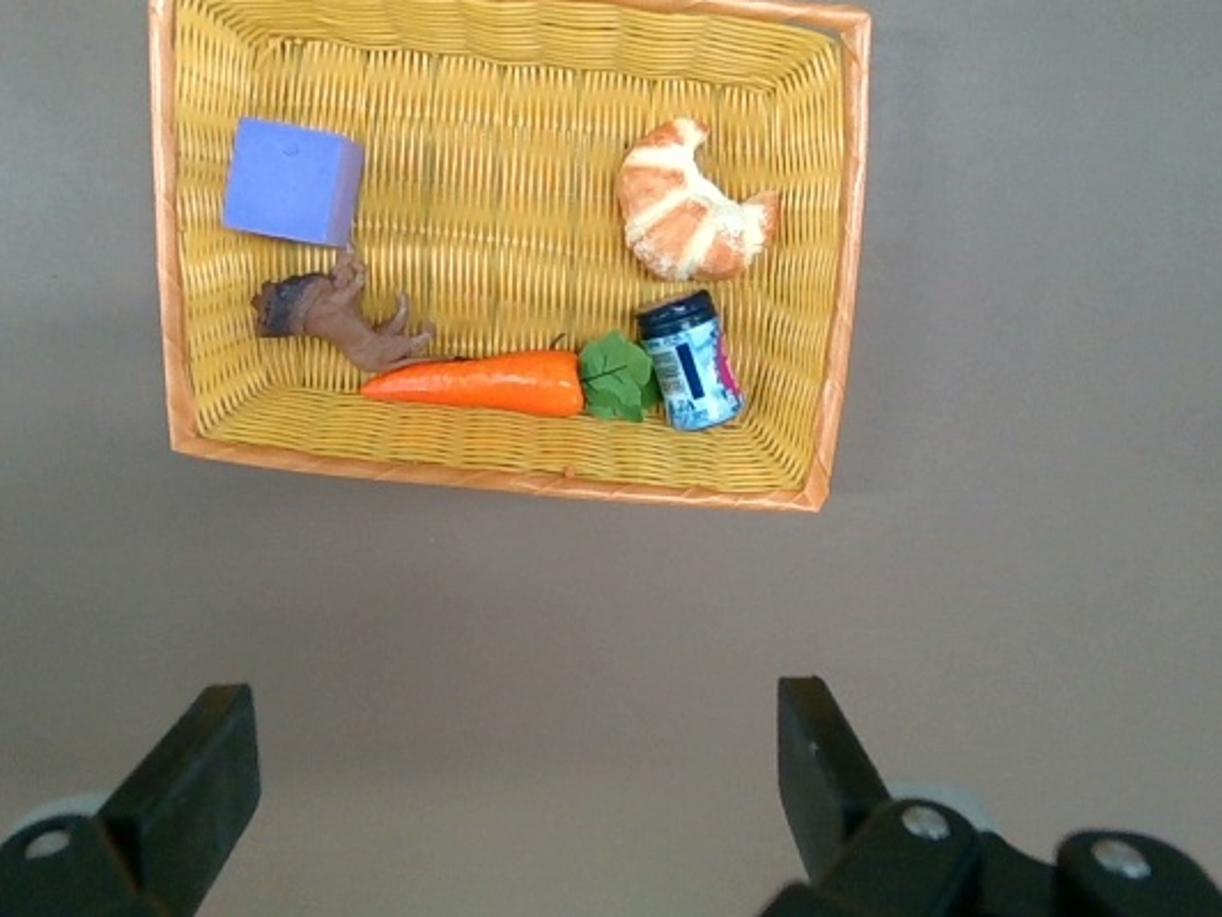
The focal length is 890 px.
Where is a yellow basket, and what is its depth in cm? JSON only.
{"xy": [495, 95], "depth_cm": 54.0}
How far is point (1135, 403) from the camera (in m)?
0.574
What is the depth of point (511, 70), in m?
0.537
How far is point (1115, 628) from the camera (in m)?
0.601
